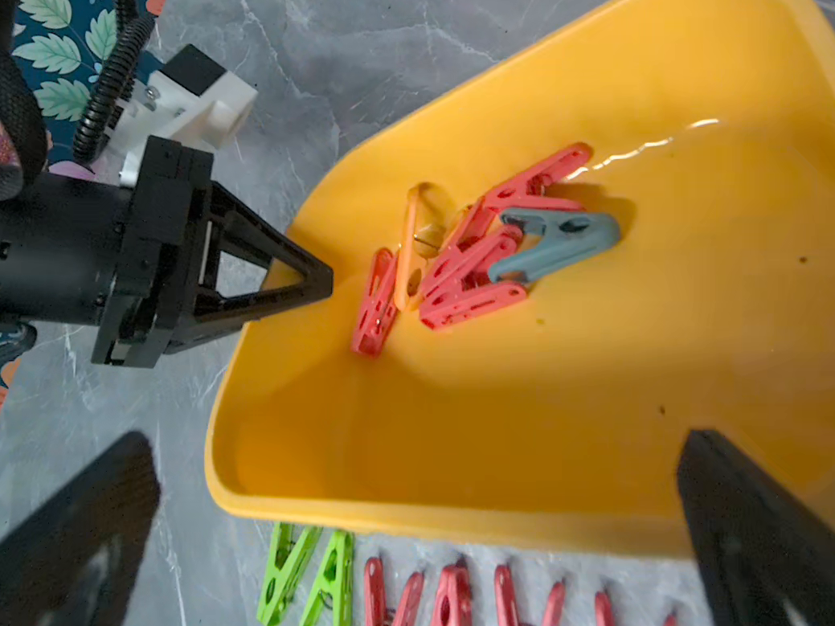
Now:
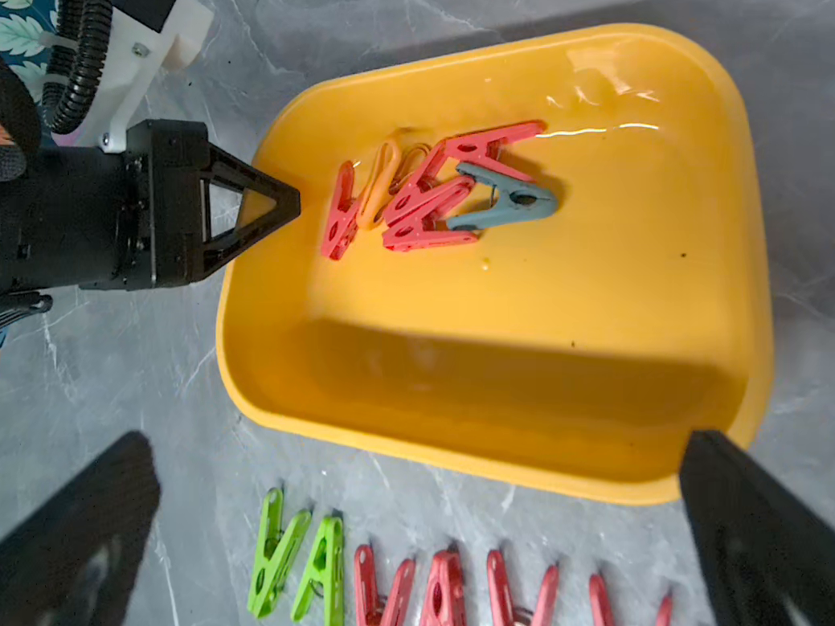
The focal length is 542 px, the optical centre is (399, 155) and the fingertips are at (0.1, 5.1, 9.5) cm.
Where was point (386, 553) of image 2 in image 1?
[396, 566]
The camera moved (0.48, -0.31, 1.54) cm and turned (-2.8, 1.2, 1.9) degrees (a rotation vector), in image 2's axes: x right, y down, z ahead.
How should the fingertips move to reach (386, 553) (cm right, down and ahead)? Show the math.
Same point in image 1: (396, 566)
Lens distortion: small
Corrected for the turn = (396, 566) rotated by (2.8, -1.2, -1.9) degrees = (398, 526)
Disparity in y = 526 - 553 = -27 px
Pixels from centre = 526 - 155 = 371 px
Depth = (focal length × move down - pixels from centre × move ahead) / disparity = (542 × (-0.31) - 371 × 1.54) / (-27) = (-168.02 - 571.34) / (-27) = -739.36 / (-27) = 27.4 cm
Right of the camera ≈ -0.7 cm
Down from the camera ≈ 18.9 cm
From the fingertips = (right, down, depth) - fingertips = (-0.7, 18.9, 27.4) - (0.1, 5.1, 9.5) = (-0.8, 13.8, 17.9) cm
Is that point where the fingertips would close? no
